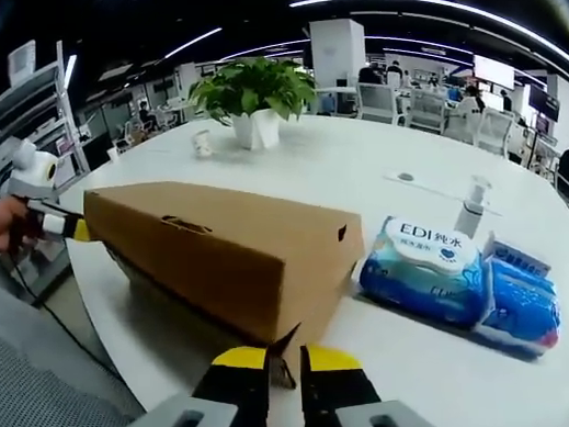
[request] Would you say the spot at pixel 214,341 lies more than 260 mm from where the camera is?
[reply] no
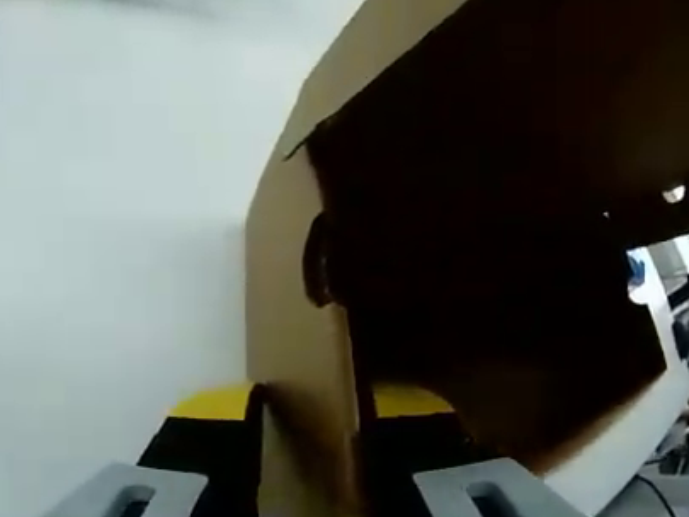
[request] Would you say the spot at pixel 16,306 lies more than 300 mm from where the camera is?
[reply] no
